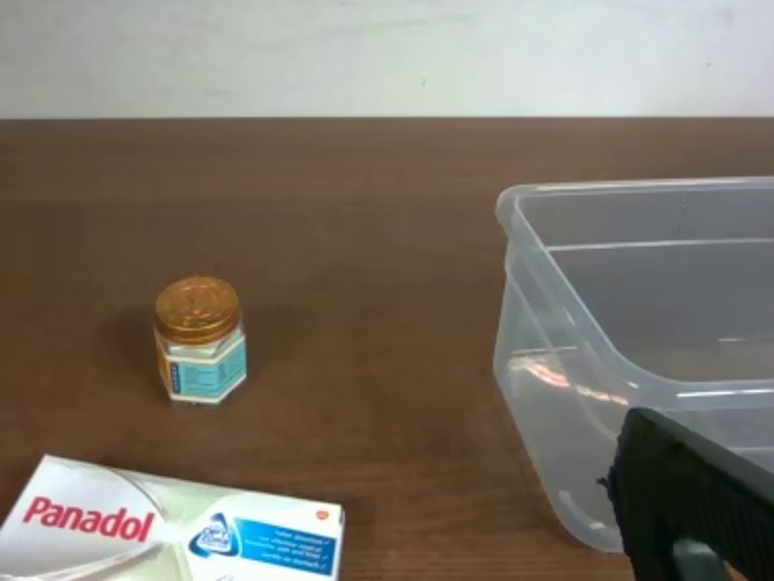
Is 'go left' good advice for getting the gripper to the jar, judging by the camera view? yes
On which side of the jar, right or left as the camera sees it, should a brace go so it doesn't tip when the gripper pulls it sideways? right
Suppose a robot must pull the container at (731,302), not push it, so it ends up further off-centre in the image. Which side of the container at (731,302) should the gripper hold, right or left? right
